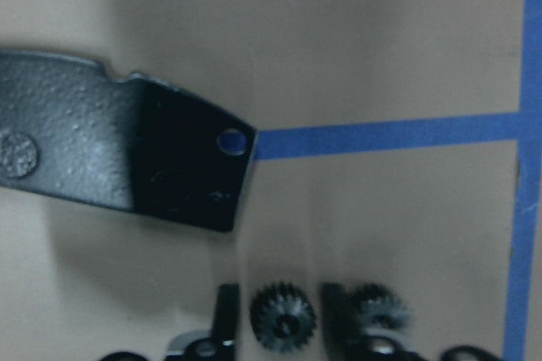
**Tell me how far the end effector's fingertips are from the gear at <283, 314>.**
0.008 m away.

